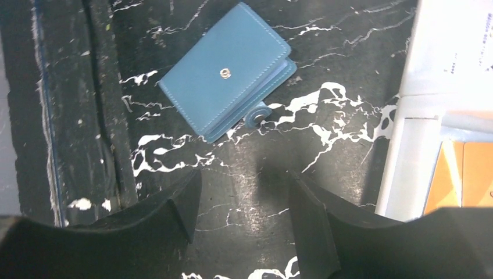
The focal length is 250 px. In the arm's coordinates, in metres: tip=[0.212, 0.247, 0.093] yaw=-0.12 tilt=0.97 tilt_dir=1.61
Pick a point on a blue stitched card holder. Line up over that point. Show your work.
Blue stitched card holder: pixel (233, 68)
Spot straight below the gripper: (263, 169)
Error right in the picture ≈ -0.020 m
Error up in the picture ≈ 0.085 m
Picture right, in the arm's axes = (cos(yaw), sin(yaw)) = (cos(-0.12), sin(-0.12)) = (0.993, -0.120)
Picture up, in the arm's axes = (-sin(yaw), cos(yaw)) = (0.120, 0.993)
Move = error right · picture right + error up · picture up = -0.020 · (0.993, -0.120) + 0.085 · (0.120, 0.993) = (-0.010, 0.087) m
Target = tip + move = (0.212, 0.247) + (-0.010, 0.087) = (0.202, 0.334) m
Distance to move = √((-0.010)² + 0.087²) = 0.088 m
Lined up already (within 0.02 m)? 0.088 ≥ 0.02, so no
